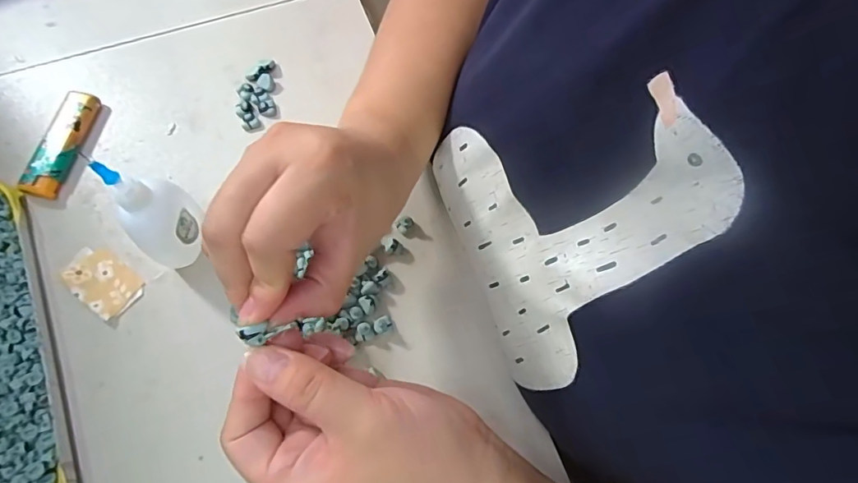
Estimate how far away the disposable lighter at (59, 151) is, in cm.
33.3
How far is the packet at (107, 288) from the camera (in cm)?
30.7
